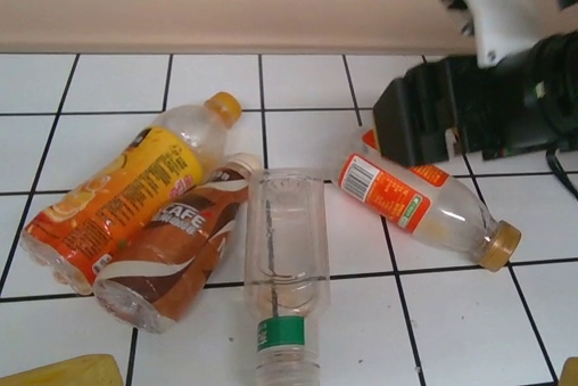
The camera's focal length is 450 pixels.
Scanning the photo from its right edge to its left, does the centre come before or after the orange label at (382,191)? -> after
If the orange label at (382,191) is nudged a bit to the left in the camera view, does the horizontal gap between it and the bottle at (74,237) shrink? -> yes
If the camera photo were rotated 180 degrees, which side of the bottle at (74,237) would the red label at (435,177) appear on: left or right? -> left
